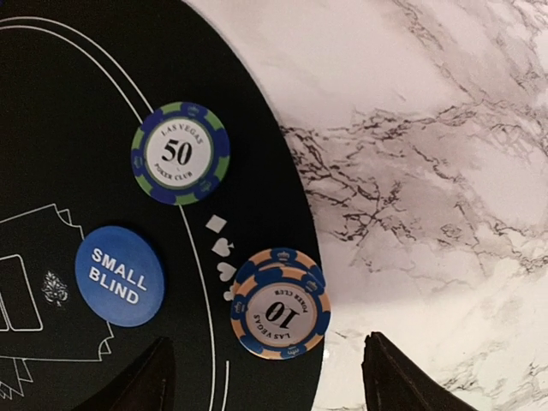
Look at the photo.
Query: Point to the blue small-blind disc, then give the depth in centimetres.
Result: 118,276, 12.2 centimeters
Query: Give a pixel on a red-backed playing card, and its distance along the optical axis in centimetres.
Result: I don't see a red-backed playing card.
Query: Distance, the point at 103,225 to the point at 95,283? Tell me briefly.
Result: Close to 2.8 centimeters.
